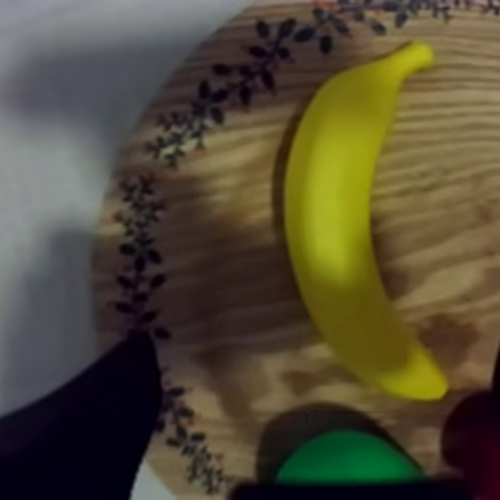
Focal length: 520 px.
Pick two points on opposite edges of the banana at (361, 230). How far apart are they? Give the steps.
Real size ~ 13.3 cm
Edge pixels: (355, 66), (368, 386)
Size in the image = sqrt((368 - 355)**2 + (386 - 66)**2) = 320 px
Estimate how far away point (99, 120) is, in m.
0.210
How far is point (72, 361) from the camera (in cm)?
22.6
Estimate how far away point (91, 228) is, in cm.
21.8
